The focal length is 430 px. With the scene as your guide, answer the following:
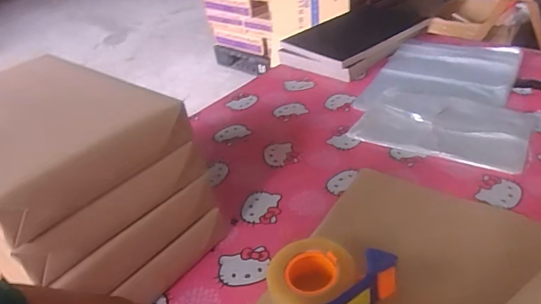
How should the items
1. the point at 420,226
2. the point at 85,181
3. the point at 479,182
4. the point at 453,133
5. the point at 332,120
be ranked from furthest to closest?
the point at 332,120 > the point at 453,133 > the point at 479,182 > the point at 420,226 > the point at 85,181

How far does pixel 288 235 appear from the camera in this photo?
727 millimetres

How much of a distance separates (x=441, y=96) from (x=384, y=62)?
0.917 ft

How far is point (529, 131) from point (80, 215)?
33.35 inches

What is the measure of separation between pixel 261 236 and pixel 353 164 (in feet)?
0.82

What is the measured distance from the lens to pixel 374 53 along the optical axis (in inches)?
47.33

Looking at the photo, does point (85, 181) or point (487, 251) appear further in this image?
point (487, 251)

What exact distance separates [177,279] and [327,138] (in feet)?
1.47

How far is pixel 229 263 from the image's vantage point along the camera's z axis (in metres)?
0.70

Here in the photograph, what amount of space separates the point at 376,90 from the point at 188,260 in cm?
63.7

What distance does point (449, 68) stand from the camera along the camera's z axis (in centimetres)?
112.7

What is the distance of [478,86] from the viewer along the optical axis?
103.4 centimetres

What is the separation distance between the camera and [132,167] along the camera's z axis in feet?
1.86

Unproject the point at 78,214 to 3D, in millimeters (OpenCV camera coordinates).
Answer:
(-230, 75, 536)

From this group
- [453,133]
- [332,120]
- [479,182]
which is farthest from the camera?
[332,120]

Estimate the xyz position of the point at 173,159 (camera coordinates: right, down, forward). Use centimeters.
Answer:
(-13.4, 1.1, 61.4)

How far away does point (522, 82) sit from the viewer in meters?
1.03

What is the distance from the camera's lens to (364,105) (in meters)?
1.03

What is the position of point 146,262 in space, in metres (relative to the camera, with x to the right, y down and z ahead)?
(-0.176, 0.157, 0.634)

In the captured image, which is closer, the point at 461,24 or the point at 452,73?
the point at 452,73

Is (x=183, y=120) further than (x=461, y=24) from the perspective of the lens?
No

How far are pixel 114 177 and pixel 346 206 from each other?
1.258 feet

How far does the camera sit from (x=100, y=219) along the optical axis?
564 millimetres
